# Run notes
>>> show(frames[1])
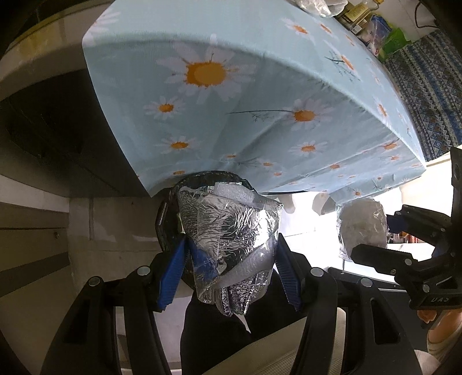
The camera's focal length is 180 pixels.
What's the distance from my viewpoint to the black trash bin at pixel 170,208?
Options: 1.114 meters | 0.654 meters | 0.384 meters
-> 0.384 meters
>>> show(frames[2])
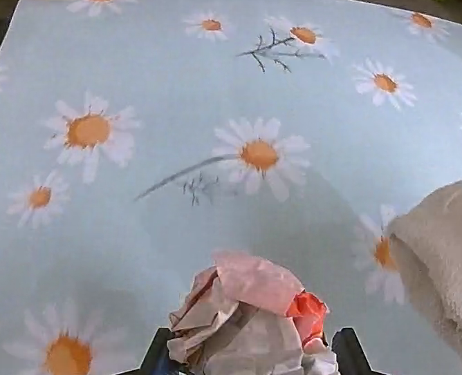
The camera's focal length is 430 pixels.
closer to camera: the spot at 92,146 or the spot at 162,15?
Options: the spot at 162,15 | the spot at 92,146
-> the spot at 92,146
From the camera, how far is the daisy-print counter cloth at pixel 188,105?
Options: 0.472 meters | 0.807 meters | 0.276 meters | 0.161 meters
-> 0.276 meters
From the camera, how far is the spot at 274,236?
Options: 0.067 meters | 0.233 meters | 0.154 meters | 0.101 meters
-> 0.233 meters
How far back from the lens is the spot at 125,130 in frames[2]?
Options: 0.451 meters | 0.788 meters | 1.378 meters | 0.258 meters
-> 0.258 meters
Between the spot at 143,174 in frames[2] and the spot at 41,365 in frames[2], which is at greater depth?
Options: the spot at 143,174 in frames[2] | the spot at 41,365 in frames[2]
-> the spot at 143,174 in frames[2]
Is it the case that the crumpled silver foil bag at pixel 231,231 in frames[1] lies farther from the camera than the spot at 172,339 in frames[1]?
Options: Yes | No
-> No
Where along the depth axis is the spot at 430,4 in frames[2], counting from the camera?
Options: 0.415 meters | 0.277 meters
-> 0.415 meters
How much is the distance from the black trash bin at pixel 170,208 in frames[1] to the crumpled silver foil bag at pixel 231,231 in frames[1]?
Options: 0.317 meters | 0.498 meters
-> 0.317 meters
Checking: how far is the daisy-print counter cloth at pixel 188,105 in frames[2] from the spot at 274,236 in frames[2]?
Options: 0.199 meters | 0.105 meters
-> 0.105 meters
